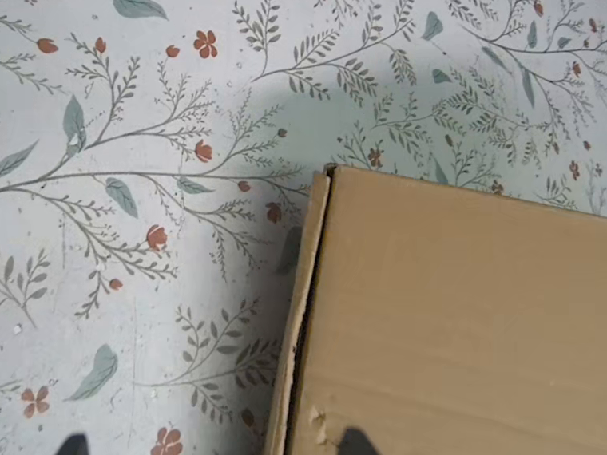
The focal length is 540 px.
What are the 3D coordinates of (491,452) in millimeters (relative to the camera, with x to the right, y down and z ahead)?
(76, 87, 259)

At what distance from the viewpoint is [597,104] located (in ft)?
1.973

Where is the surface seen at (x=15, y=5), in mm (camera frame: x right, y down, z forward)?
(-139, -100, 229)

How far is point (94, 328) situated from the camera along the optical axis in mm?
246

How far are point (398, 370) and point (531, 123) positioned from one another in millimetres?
339

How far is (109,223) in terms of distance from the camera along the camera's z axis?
25.4cm

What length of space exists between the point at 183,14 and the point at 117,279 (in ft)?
0.471

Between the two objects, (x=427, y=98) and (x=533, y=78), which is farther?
(x=533, y=78)

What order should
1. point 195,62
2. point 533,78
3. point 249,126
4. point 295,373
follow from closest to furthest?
1. point 295,373
2. point 195,62
3. point 249,126
4. point 533,78

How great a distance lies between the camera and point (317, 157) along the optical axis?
1.137 ft

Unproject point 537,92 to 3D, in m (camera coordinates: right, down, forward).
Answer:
(0.208, -0.119, 0.527)

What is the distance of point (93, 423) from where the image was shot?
244 mm

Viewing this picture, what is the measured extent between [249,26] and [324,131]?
8.0cm

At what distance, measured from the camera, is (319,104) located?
0.352 metres

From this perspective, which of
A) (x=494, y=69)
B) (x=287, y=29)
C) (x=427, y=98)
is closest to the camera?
(x=287, y=29)

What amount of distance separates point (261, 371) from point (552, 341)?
140 millimetres

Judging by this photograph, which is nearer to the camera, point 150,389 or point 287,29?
point 150,389

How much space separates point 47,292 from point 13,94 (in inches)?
3.44

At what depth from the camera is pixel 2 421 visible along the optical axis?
8.61 inches

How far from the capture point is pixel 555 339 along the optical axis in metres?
0.268

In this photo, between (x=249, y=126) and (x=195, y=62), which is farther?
(x=249, y=126)

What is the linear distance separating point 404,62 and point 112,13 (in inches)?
9.05

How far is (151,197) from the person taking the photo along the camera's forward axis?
270 mm
